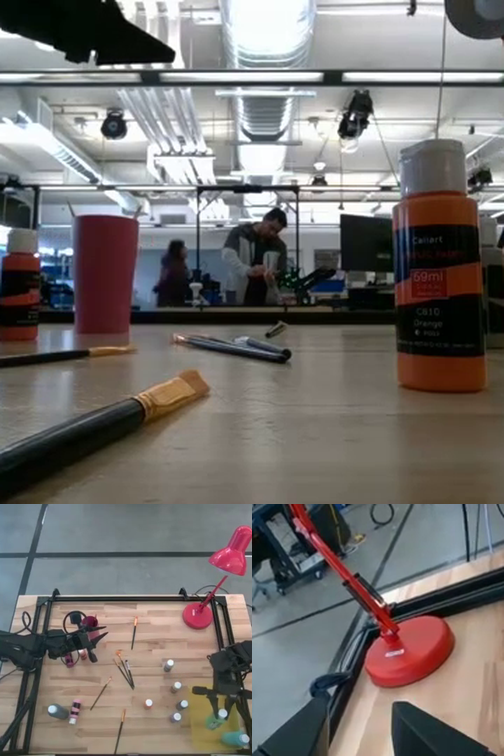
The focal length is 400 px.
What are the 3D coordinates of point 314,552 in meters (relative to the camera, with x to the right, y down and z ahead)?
(-0.719, -0.875, 4.463)

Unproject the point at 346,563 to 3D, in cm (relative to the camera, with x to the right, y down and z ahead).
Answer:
(-33.6, -69.3, 416.5)

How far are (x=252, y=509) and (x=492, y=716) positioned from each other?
12.949 ft

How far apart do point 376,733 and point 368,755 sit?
0.038 m

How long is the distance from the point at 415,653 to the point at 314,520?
4.110 metres

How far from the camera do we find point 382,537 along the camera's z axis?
169.22 inches

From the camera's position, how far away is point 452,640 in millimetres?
617

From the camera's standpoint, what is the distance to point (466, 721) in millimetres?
479

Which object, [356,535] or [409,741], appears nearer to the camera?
[409,741]

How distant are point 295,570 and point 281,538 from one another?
0.376 meters

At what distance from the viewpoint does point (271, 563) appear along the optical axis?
436.4cm

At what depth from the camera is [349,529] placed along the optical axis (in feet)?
15.978

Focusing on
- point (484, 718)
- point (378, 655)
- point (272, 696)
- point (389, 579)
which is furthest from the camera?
point (389, 579)

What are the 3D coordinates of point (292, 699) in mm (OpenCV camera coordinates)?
(-546, 443, 2478)

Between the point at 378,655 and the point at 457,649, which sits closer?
the point at 457,649

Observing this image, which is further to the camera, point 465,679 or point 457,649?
point 457,649

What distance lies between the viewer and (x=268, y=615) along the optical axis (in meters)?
4.038

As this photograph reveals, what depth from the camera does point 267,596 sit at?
4668mm

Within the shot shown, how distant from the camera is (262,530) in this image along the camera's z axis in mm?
3982

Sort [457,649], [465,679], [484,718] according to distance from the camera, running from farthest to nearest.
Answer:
[457,649] → [465,679] → [484,718]

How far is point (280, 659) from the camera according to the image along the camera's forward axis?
3.074 metres

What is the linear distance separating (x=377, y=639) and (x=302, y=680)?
201.4 centimetres

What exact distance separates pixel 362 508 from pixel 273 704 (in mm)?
3650
